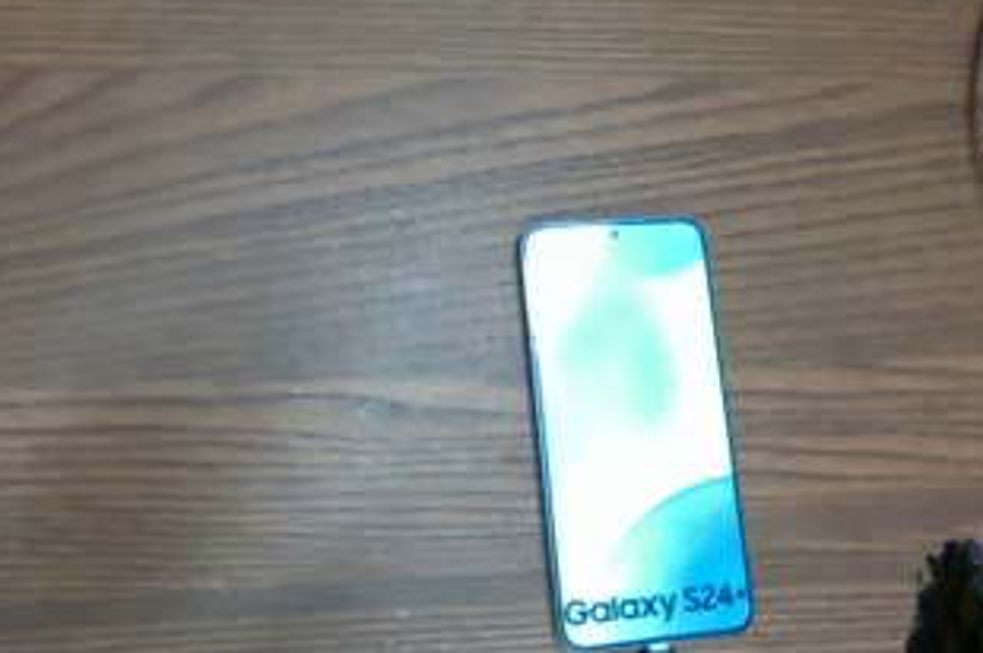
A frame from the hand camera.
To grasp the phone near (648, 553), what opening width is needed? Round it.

The physical width of the phone near (648, 553) comes out to 7 centimetres.

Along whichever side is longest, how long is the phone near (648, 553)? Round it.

The estimated length of the phone near (648, 553) is 16 centimetres.

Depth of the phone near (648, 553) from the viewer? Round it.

By my estimate, the phone near (648, 553) is 38 centimetres from the camera.

